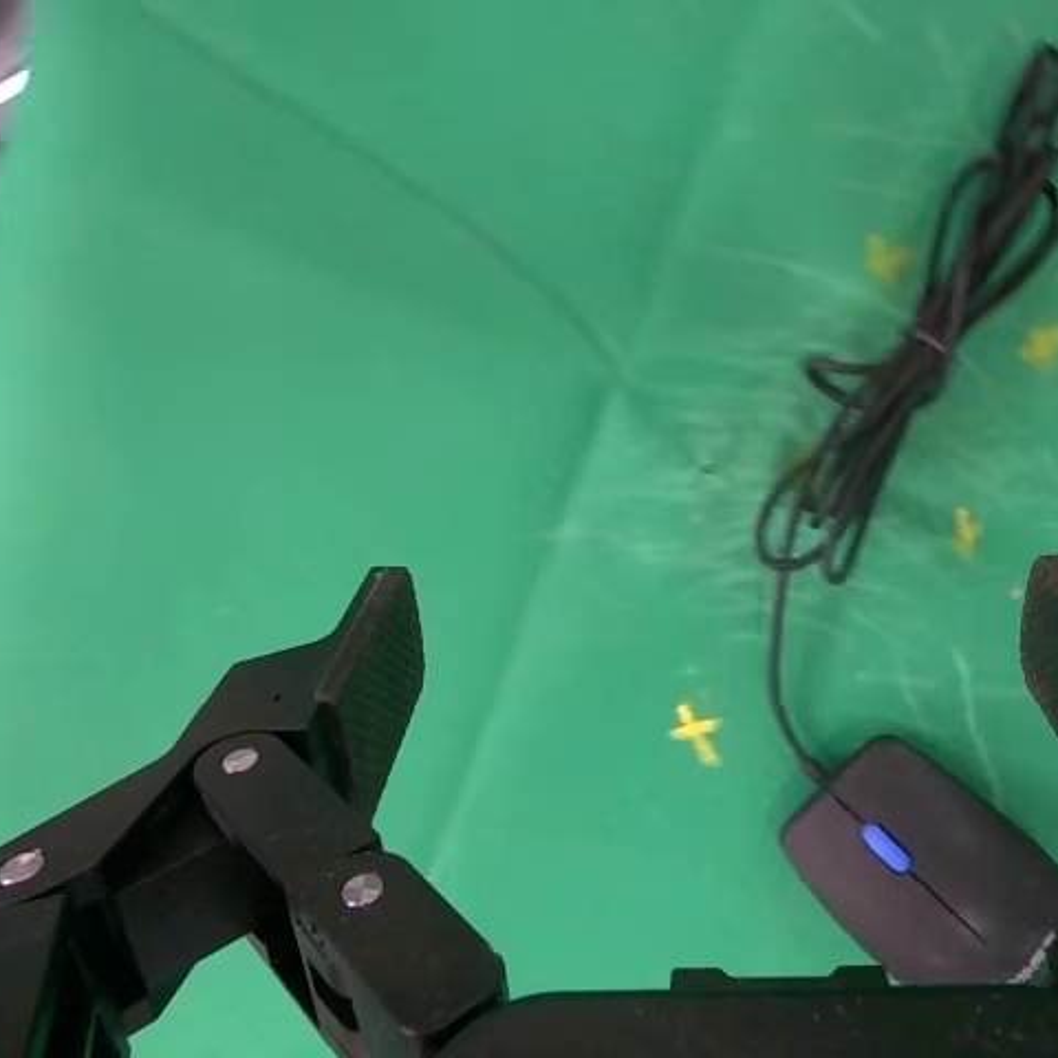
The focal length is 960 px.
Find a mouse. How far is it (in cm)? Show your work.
Position in the image: (933, 856)
Edge pixels: (860, 947), (995, 811)
Size in pixels = sqrt((995 - 860)**2 + (947 - 811)**2) = 192 px
Physical size ~ 6.0 cm
Distance = focal length * physical size / size in pixels = 960 * 6.0 / 192 = 30.0 cm
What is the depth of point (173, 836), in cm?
9.6
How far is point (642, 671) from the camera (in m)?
0.278
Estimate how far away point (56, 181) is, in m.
0.222
